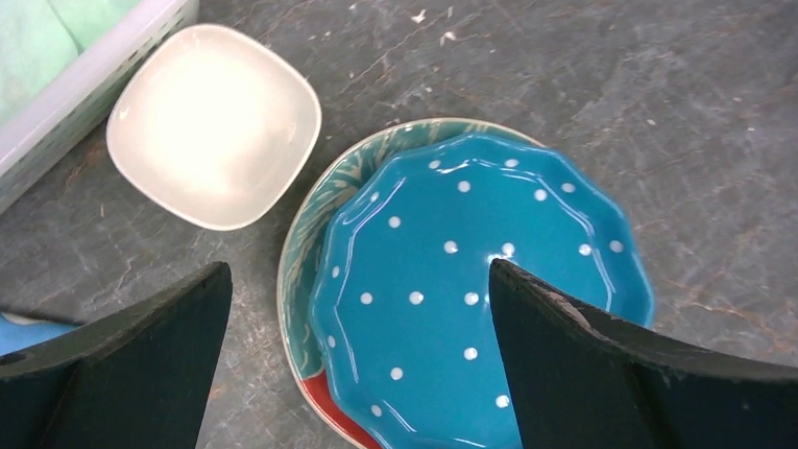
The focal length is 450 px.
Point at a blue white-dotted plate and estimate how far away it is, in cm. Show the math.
Position in the image: (475, 198)
Edge pixels: (356, 420), (579, 173)
Apparent size = √((579 - 356)² + (420 - 173)²) = 333 px
Real size ≈ 19.2 cm
Depth = focal length · real size / apparent size = 450 · 19.2 / 333 = 25.9 cm
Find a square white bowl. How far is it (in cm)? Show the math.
Position in the image: (214, 122)
Edge pixels: (160, 204), (268, 49)
Apparent size = √((268 - 160)² + (204 - 49)²) = 189 px
Real size ≈ 10.3 cm
Depth = focal length · real size / apparent size = 450 · 10.3 / 189 = 24.5 cm
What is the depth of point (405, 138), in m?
0.278
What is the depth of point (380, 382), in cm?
26.0
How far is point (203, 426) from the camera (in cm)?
27.6
